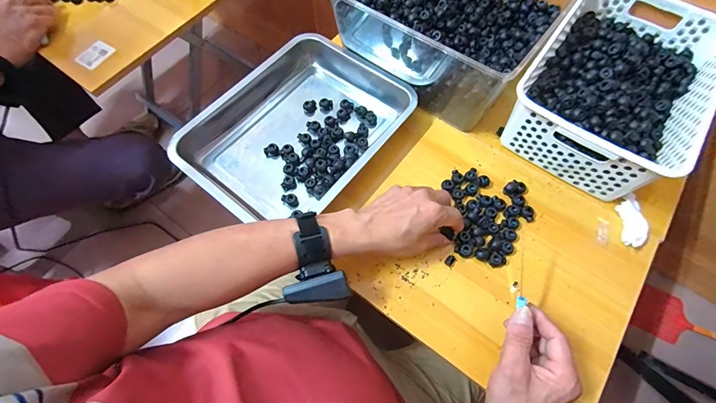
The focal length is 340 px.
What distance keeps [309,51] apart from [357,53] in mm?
86

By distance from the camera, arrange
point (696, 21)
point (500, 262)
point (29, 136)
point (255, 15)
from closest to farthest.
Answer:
point (500, 262), point (696, 21), point (29, 136), point (255, 15)

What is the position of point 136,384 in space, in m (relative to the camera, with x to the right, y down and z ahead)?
(-0.157, 0.130, 0.244)

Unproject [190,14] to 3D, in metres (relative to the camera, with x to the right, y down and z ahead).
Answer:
(-0.323, -0.360, 0.654)

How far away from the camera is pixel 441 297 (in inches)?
17.13

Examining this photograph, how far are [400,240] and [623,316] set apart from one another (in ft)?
0.944

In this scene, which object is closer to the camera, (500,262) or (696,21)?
(500,262)

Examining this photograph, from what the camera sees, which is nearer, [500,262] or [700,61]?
[500,262]

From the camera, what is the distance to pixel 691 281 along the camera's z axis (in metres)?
0.875

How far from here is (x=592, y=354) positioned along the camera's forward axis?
405 mm

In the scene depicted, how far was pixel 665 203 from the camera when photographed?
19.06 inches

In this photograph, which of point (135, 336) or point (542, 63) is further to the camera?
point (542, 63)

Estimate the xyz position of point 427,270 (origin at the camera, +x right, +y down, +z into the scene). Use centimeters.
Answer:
(9.0, 8.9, 45.0)

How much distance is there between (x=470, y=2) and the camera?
593 mm

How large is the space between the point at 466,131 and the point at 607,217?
0.747 feet

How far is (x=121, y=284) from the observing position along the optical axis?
297 mm

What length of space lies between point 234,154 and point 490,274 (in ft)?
1.340

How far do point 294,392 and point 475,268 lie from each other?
0.270 m

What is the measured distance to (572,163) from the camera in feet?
1.499

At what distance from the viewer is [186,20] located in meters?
0.652

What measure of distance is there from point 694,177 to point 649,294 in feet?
1.308

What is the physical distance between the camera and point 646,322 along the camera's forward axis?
89.7 cm

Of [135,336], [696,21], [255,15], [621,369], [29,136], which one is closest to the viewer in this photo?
[135,336]
